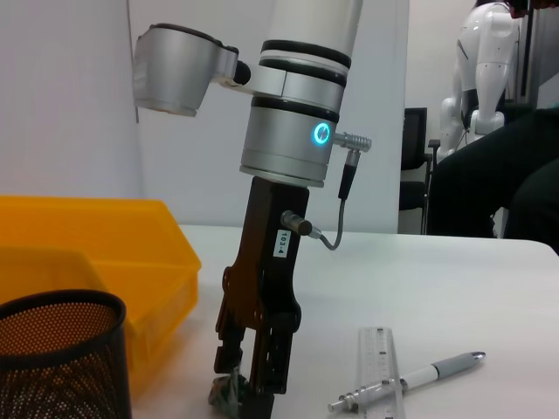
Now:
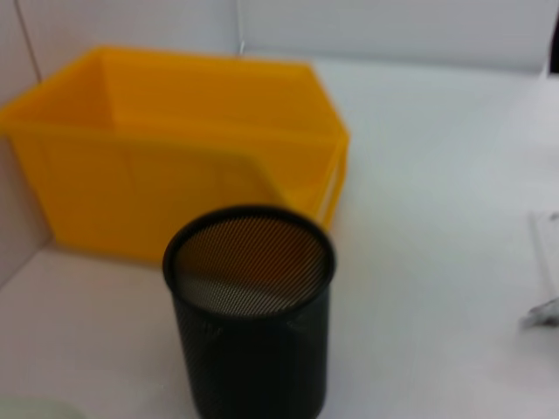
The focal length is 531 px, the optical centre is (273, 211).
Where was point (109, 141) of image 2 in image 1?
out of view
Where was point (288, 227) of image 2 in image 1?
[100, 308]
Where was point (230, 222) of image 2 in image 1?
[48, 305]
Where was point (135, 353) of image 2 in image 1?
out of view
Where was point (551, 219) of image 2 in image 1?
[378, 331]
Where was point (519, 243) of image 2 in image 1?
[346, 351]
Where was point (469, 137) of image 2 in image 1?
[323, 280]
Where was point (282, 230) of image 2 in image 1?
[96, 312]
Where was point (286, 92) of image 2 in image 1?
[142, 228]
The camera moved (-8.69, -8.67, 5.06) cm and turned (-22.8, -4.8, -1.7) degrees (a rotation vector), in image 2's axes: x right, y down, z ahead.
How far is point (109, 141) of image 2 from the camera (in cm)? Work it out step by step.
Same point in image 1: out of view, so can't triangulate
Depth ≈ 32.6 cm
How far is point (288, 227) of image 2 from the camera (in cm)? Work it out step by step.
Same point in image 1: (100, 308)
Lens distortion: small
Corrected for the turn = (100, 308) rotated by (22.8, 4.8, 1.7) degrees = (148, 89)
Parallax in x = 148 - 288 = -140 px
Pixels from centre = 148 - 273 = -125 px
Depth = (focal length × move right - pixels from centre × move ahead) / parallax = (531 × (-8.69) - (-125) × 5.06) / (-140) = (-4614.39 - (-632.5)) / (-140) = -3981.89 / (-140) = 28.4 cm
